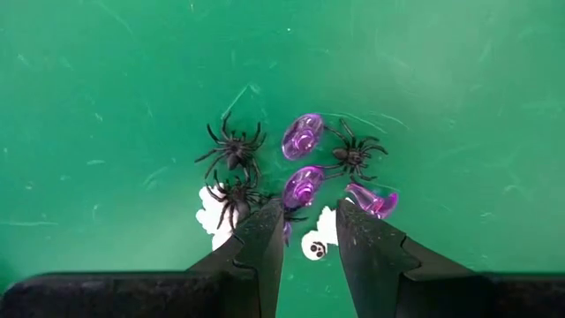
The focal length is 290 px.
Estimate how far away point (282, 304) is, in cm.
16.2
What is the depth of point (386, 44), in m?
0.127
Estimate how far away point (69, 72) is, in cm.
12.3
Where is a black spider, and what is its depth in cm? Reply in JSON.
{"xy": [238, 149], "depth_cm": 13.3}
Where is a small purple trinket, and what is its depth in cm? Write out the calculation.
Pixel: (301, 138)
Endpoints: (286, 156), (319, 114)
Size in the image = √((319 - 286)² + (156 - 114)²) = 53 px
Physical size ≈ 2.5 cm
Depth = focal length × physical size / size in the image = 290 × 2.5 / 53 = 13.7 cm
